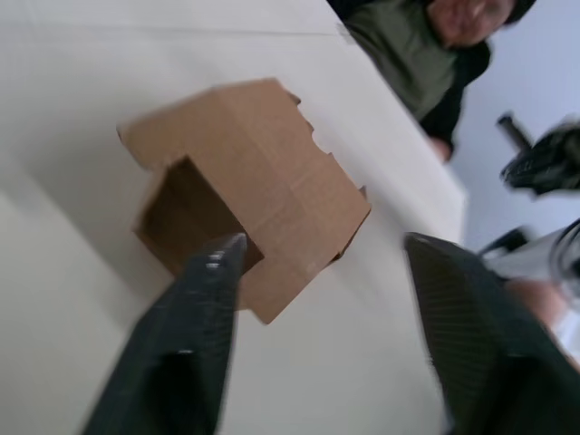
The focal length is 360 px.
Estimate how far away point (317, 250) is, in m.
0.171
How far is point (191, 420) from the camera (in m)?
0.062
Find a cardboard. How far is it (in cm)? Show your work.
Position in the image: (238, 163)
Edge pixels: (176, 104), (300, 290)
Span in the image = sqrt((300 - 176)^2 + (290 - 104)^2) = 224 px
True span: about 9.9 cm
Distance from the camera = focal length * true span / span in the image = 360 * 9.9 / 224 = 15.9 cm
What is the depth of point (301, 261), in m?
0.163
